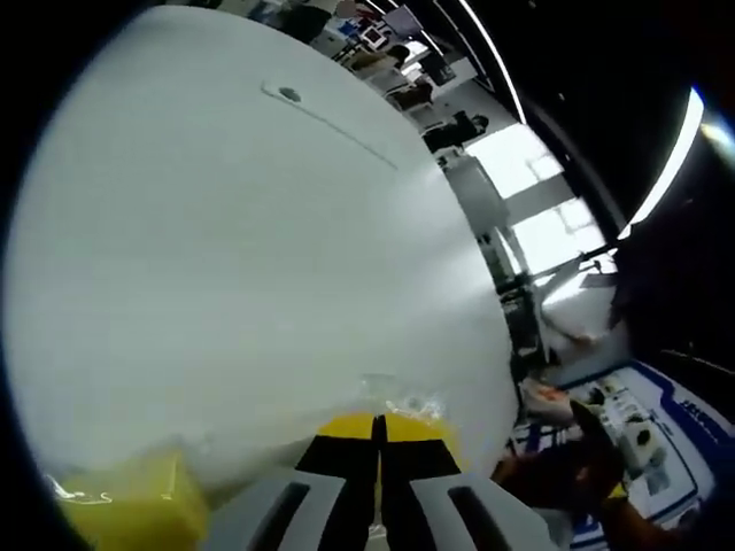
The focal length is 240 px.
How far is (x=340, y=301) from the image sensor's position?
0.609ft

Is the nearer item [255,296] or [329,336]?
[255,296]

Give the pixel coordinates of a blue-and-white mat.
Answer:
(681, 426)

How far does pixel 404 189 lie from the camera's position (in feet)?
1.290

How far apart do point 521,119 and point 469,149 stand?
4.871ft

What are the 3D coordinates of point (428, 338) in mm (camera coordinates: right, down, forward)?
(55, 43, 269)

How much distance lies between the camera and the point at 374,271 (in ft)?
0.769

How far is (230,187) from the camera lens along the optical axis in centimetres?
13.6

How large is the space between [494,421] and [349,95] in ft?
2.439

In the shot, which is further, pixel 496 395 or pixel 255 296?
pixel 496 395

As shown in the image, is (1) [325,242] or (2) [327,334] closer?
(2) [327,334]

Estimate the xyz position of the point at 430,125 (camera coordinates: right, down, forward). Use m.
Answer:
(0.588, -2.059, 2.283)

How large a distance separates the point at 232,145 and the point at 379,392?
0.239m

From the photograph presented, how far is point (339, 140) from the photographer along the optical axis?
28.3 cm

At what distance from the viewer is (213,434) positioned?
0.084 meters

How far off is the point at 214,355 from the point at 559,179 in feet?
17.546

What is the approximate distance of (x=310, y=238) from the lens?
0.184 metres

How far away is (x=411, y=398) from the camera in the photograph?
209 mm

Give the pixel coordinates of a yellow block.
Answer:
(126, 505)
